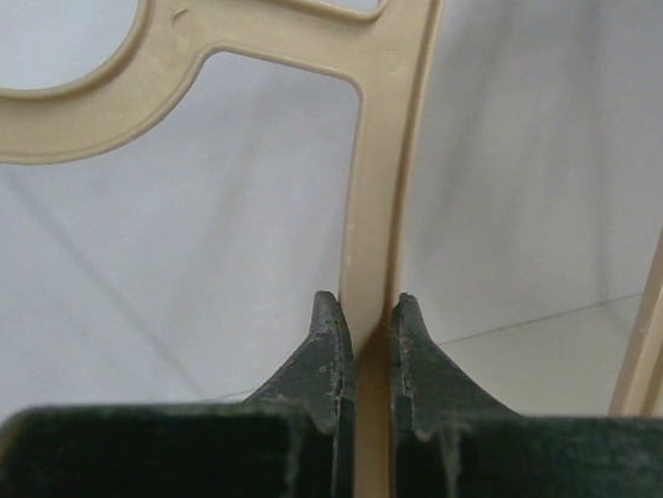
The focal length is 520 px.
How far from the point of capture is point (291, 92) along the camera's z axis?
477 mm

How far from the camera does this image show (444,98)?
0.476 meters

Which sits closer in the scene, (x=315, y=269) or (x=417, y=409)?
(x=417, y=409)

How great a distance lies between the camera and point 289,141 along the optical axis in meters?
0.507

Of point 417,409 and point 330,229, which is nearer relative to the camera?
point 417,409

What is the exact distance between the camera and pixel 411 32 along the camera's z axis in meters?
0.113

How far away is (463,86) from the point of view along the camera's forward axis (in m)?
0.469

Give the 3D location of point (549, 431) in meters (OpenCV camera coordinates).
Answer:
(0.014, 0.012, 0.032)

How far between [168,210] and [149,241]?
0.050 meters

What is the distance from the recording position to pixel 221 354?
2.285ft

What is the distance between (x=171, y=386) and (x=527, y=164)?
1.819 feet

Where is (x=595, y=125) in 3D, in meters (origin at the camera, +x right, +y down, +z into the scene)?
(0.265, -0.123, 0.490)

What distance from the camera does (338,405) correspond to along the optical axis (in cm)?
7.7

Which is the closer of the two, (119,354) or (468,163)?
(468,163)

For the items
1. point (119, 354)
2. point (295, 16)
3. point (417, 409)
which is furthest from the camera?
point (119, 354)

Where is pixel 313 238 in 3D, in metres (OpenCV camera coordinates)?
(-0.019, -0.012, 0.577)

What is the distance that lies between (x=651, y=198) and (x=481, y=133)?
0.731 feet

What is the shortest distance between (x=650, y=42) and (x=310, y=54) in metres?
0.463

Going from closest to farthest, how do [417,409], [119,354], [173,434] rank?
[173,434], [417,409], [119,354]

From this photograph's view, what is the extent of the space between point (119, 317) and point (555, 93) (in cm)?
55.6

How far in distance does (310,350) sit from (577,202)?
1.735 ft

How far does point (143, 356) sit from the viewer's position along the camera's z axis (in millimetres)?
701

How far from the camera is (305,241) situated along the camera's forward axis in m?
0.581
